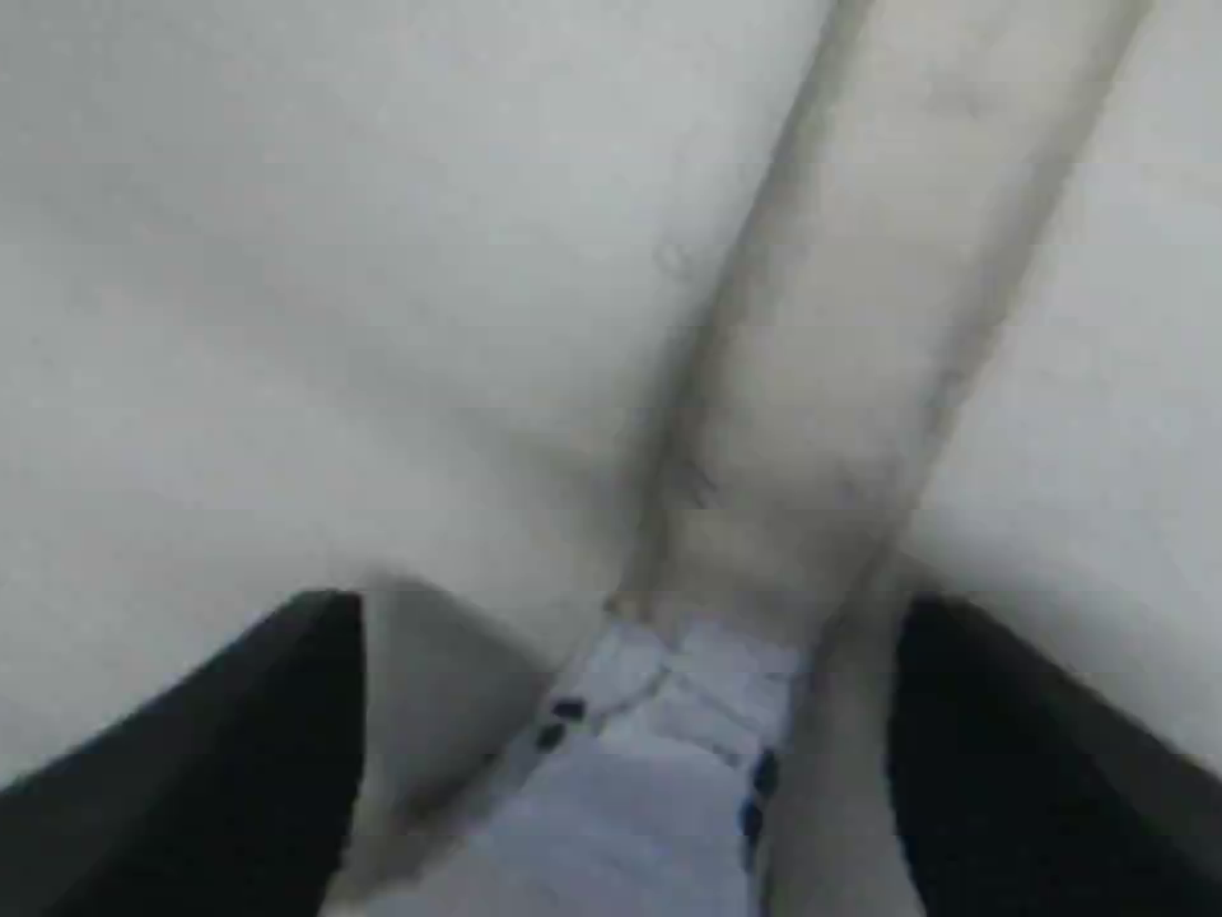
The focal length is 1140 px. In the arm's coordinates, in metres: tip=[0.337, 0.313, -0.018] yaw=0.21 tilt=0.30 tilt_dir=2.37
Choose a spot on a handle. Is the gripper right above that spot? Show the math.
Handle: pixel (853, 320)
Spot straight below the gripper: (632, 679)
Offset right in the image ≈ 0.020 m
Offset up in the image ≈ 0.039 m
Image right, in the arm's axes = (cos(yaw), sin(yaw)) = (cos(0.21), sin(0.21)) = (0.978, 0.208)
Image up, in the arm's axes = (-sin(yaw), cos(yaw)) = (-0.208, 0.978)
Move = offset right · image right + offset up · image up = 0.020 · (0.978, 0.208) + 0.039 · (-0.208, 0.978) = (0.011, 0.042) m
New position = tip + move = (0.337, 0.313) + (0.011, 0.042) = (0.348, 0.355) m
Distance to move = √(0.011² + 0.042²) = 0.043 m
Lined up (within 0.02 m)? 0.043 ≥ 0.02, so no
